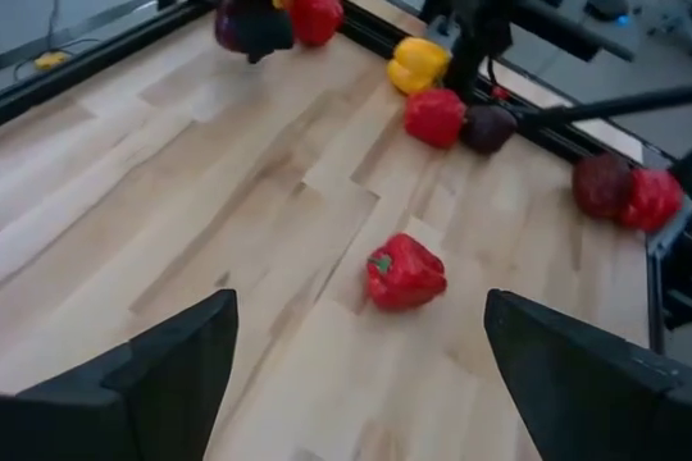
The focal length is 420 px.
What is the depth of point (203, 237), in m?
0.406
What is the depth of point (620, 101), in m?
0.592
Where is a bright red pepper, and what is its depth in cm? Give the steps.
Pixel: (658, 194)
Opposite edges: (644, 230), (662, 171)
Size in pixels = √((662 - 644)² + (230 - 171)²) = 62 px
Real size ≈ 8.6 cm
Depth = focal length · real size / size in pixels = 420 · 8.6 / 62 = 58.3 cm
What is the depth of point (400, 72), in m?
0.614
